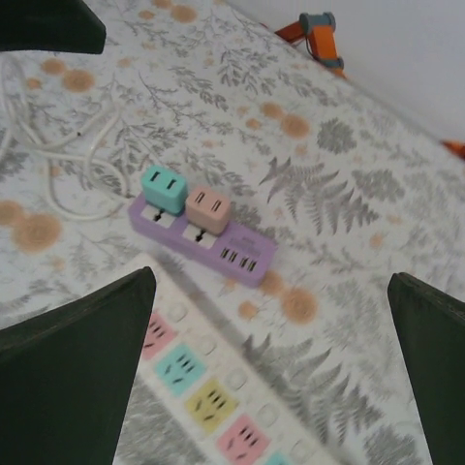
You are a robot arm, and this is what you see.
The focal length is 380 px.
Q: How far should the hand move laterally to line up with the teal plug at (x=164, y=188)? Use a full sentence.
A: For the fingers to line up with the teal plug at (x=164, y=188), the hand should shift 4.2 in to the left.
Q: Is the purple power strip at (x=239, y=254) less than 7 in from the gripper's fingertips?
A: No.
Q: from the fingertips, is the white power strip at (x=232, y=416) under 5.1 in away
A: No.
